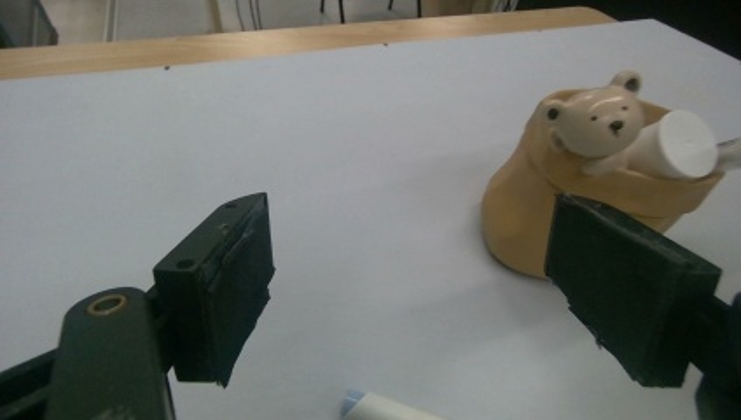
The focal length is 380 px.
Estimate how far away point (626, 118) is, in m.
0.131
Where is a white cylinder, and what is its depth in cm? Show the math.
Location: (671, 153)
Endpoints: (672, 112), (672, 177)
Span in pixels = 177 - 112 = 65 px
Physical span ~ 2.5 cm
Depth = focal length * physical span / span in pixels = 380 * 2.5 / 65 = 14.6 cm
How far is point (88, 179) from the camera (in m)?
0.222
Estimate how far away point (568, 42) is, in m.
0.429
